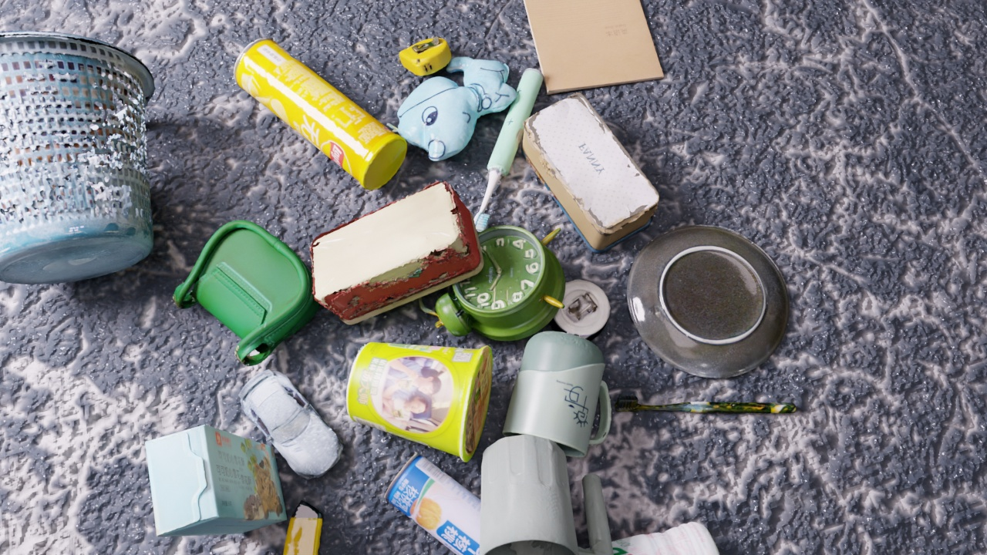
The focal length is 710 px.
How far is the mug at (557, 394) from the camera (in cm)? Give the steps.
Opposite edges: (595, 345), (565, 453)
Real size across the line of sight: about 11.2 cm
Size in pixels = sqrt((595 - 565)^2 + (453 - 345)^2) = 112 px
Depth = focal length * real size / size in pixels = 710 * 11.2 / 112 = 71.0 cm
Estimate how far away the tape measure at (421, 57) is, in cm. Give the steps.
Opposite edges: (403, 65), (448, 43)
Real size across the line of sight: about 6.0 cm
Size in pixels = sqrt((448 - 403)^2 + (65 - 43)^2) = 50 px
Depth = focal length * real size / size in pixels = 710 * 6.0 / 50 = 85.2 cm
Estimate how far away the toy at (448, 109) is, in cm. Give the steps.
Opposite edges: (412, 144), (500, 61)
Real size across the line of sight: about 14.3 cm
Size in pixels = sqrt((500 - 412)^2 + (144 - 61)^2) = 121 px
Depth = focal length * real size / size in pixels = 710 * 14.3 / 121 = 83.9 cm
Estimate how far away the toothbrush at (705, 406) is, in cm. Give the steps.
Opposite edges: (615, 402), (796, 408)
Real size across the line of sight: about 18.6 cm
Size in pixels = sqrt((796 - 615)^2 + (408 - 402)^2) = 181 px
Depth = focal length * real size / size in pixels = 710 * 18.6 / 181 = 73.0 cm
